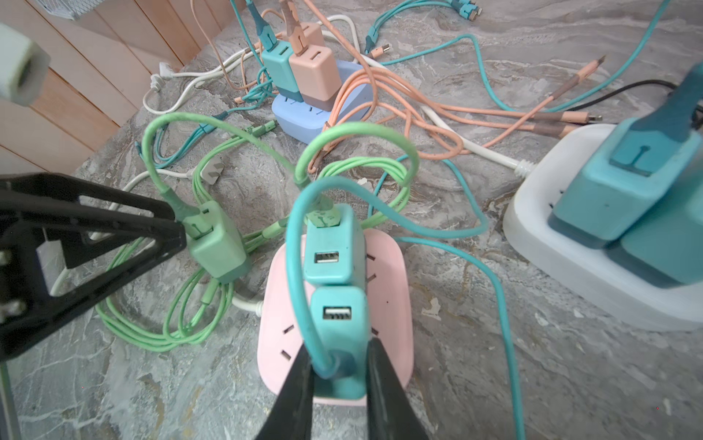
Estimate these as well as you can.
For someone standing across from the camera and looking straight back at it, is the teal plug seen at (x=618, y=194) to the left or right of the mint green plug seen at (x=216, y=243)? -> left
Would it be incorrect to say the teal plug seen at (x=618, y=194) sits farther from the lens than the mint green plug seen at (x=216, y=243)? -> yes
Turn the picture a quarter turn clockwise: would the teal plug seen at (x=618, y=194) be above or below the mint green plug seen at (x=216, y=243)? -> below
